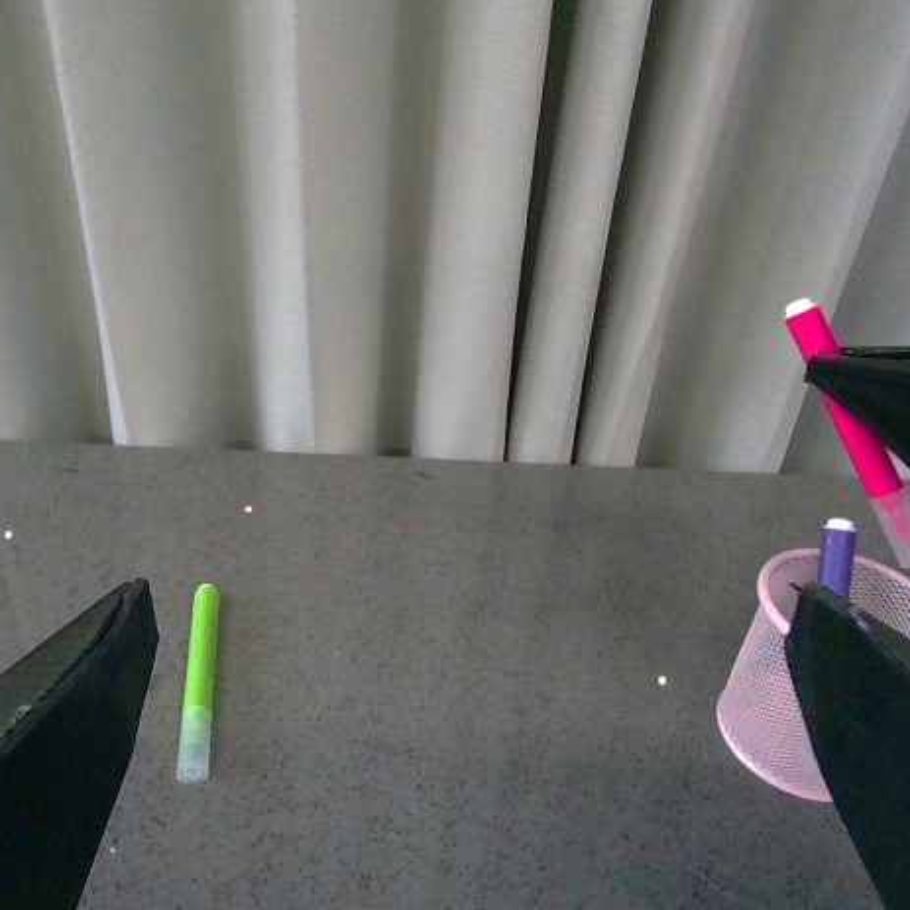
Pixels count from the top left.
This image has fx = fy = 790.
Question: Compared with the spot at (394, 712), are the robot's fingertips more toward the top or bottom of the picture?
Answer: Top

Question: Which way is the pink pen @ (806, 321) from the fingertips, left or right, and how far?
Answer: Right 16.0 centimeters

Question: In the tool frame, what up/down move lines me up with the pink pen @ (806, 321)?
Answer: Down 4.4 centimeters

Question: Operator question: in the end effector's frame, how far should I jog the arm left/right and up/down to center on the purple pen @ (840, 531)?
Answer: Right 21.7 centimeters and down 16.2 centimeters

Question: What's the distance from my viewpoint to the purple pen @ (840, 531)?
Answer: 39.2 centimeters

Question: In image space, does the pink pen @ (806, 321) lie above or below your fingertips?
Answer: Above

